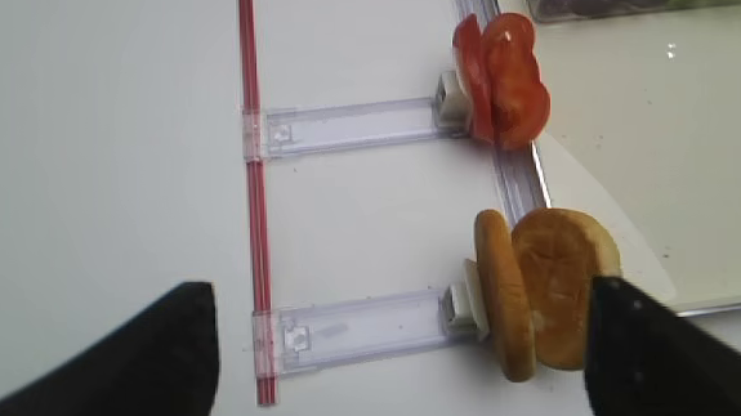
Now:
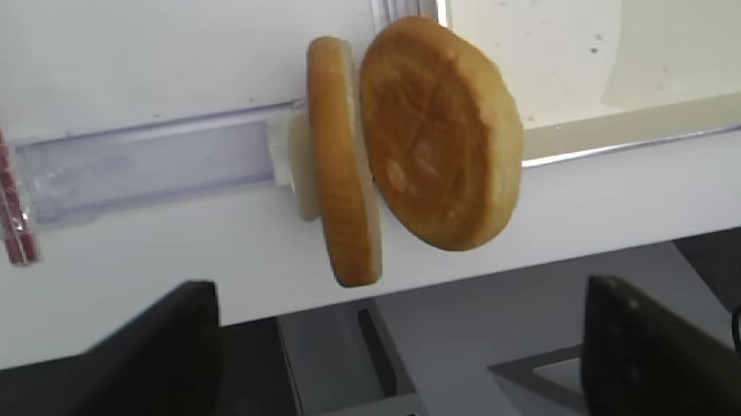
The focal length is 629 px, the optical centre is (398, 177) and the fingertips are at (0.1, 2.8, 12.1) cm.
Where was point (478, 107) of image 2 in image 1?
[585, 233]
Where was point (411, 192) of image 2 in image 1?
[549, 326]
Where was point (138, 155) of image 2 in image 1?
[354, 321]
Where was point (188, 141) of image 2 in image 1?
[388, 312]
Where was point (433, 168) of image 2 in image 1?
[562, 294]
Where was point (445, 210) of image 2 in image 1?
[576, 323]
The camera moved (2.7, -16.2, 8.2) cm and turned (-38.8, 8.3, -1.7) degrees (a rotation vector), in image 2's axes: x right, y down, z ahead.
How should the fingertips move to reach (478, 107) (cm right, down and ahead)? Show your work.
In image 1: (585, 233)
Lens distortion: small
With the camera's turn undone = (585, 233) rotated by (38.8, -8.3, 1.7) degrees = (517, -231)
Disparity in y = -231 - 107 = -338 px
Pixels from centre = -231 - 177 = -408 px
Depth = (focal length * move down - pixels from centre * move ahead) / disparity = (629 * (-16.2) - (-408) * 8.2) / (-338) = (-10189.8 - (-3345.6)) / (-338) = -6844.2 / (-338) = 20.2 cm
Right of the camera = (x - centre x) * depth / focal length = (478 - 398) * 20.2 / 629 = 2.6 cm
Down from the camera = (y - centre y) * depth / focal length = (107 - 177) * 20.2 / 629 = -2.2 cm
Offset = (right, down, depth) - fingertips = (2.6, -2.2, 20.2) - (0.1, 2.8, 12.1) = (2.5, -5.0, 8.1) cm
Between the fingers? no
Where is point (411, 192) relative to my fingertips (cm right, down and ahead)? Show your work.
In image 1: (549, 326)
Lens distortion: small
With the camera's turn undone = (549, 326) rotated by (38.8, -8.3, 1.7) degrees = (461, -118)
Disparity in y = -118 - 192 = -310 px
Pixels from centre = -118 - 177 = -295 px
Depth = (focal length * move down - pixels from centre * move ahead) / disparity = (629 * (-16.2) - (-295) * 8.2) / (-310) = (-10189.8 - (-2419)) / (-310) = -7770.8 / (-310) = 25.1 cm
Right of the camera = (x - centre x) * depth / focal length = (411 - 398) * 25.1 / 629 = 0.5 cm
Down from the camera = (y - centre y) * depth / focal length = (192 - 177) * 25.1 / 629 = 0.6 cm
Offset = (right, down, depth) - fingertips = (0.5, 0.6, 25.1) - (0.1, 2.8, 12.1) = (0.4, -2.2, 13.0) cm
Between the fingers? no
